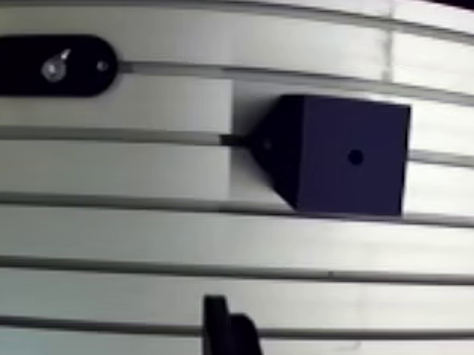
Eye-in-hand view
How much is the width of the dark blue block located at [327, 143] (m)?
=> 0.074 m
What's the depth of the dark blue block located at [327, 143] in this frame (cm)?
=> Roughly 35.3 cm from the viewpoint.
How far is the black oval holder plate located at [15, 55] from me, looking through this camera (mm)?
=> Depth: 395 mm.
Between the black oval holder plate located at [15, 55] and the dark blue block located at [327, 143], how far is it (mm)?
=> Straight line: 226 mm.
